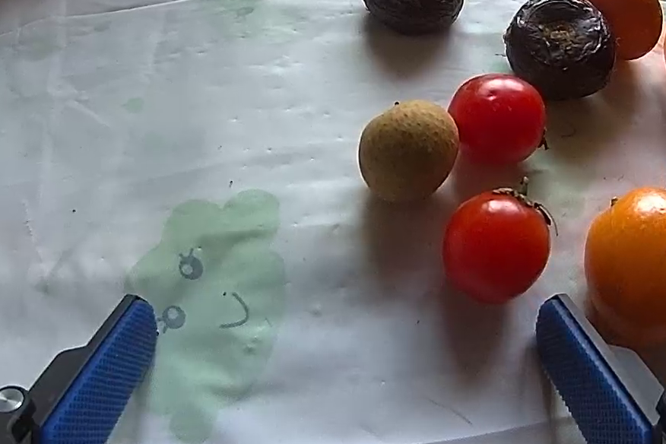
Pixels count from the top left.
Now find how far the orange seen at 649,253 is from the tan fruit seen at 408,147. Give it in cm.
6.2

If I'm looking through this camera, how far away is the orange seen at 649,253 in cm?
8.7

the tan fruit seen at 408,147 broader than 1.1 cm
(Y/N)
Y

